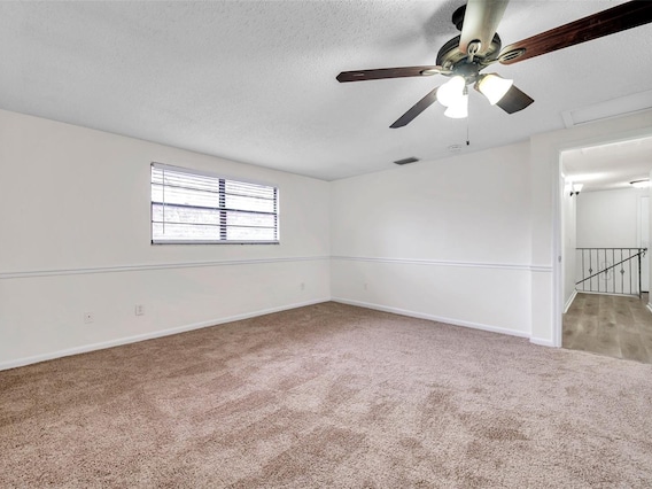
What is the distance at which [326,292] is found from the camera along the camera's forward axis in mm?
5833

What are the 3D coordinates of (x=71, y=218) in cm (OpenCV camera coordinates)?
(-255, -26, 300)

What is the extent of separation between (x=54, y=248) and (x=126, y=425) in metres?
2.05

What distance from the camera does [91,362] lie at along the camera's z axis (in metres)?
2.80

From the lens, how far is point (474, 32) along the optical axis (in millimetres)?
1384

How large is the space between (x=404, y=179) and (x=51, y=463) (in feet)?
15.4

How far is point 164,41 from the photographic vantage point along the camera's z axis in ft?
5.78

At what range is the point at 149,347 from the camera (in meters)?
3.24

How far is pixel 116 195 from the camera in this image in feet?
10.8

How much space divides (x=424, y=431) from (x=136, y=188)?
3610 millimetres

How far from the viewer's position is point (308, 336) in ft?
12.1

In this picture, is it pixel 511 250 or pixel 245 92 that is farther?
pixel 511 250

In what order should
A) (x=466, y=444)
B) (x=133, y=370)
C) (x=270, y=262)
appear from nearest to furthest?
1. (x=466, y=444)
2. (x=133, y=370)
3. (x=270, y=262)

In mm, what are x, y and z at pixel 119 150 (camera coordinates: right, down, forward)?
(-2262, -1026, 3304)

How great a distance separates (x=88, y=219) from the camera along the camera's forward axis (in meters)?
3.11

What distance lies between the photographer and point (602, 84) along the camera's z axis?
235 cm

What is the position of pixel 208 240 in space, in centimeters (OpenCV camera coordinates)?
(-159, -6, 410)

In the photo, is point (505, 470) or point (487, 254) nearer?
point (505, 470)

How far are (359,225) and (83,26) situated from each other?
4.31 m

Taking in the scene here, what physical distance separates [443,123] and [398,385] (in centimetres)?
244

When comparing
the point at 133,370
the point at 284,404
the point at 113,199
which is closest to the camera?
the point at 284,404

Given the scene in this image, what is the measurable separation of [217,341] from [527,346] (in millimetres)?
3391
